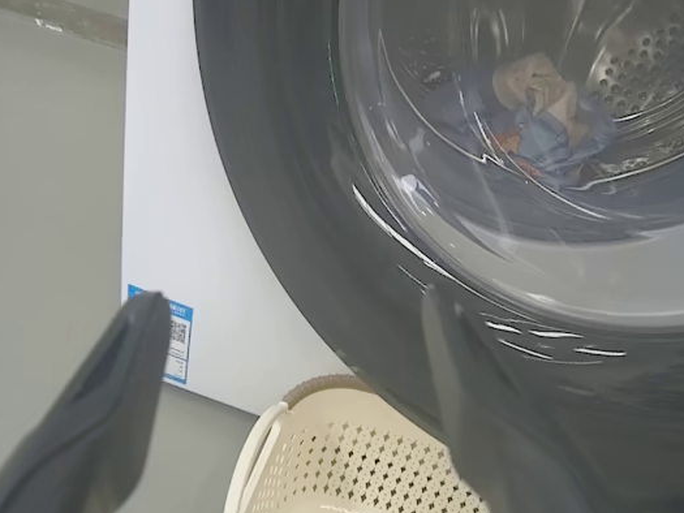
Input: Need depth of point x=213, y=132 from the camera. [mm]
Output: 447 millimeters
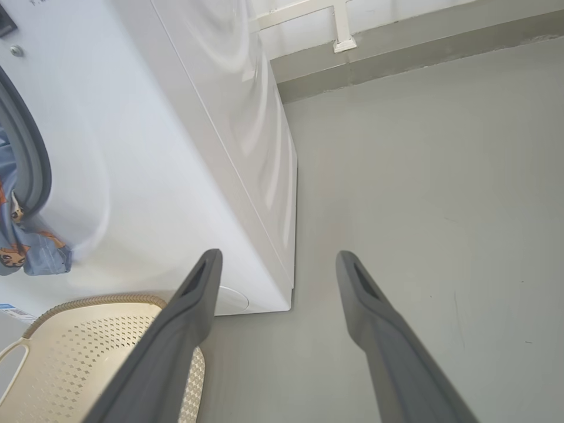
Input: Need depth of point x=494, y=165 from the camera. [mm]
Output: 508 millimeters
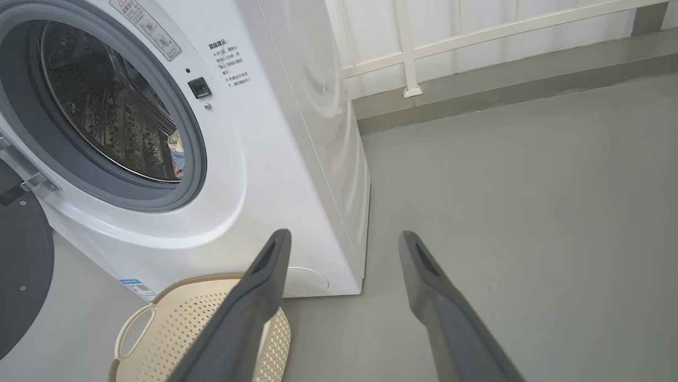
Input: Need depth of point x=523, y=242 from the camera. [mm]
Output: 506 millimeters
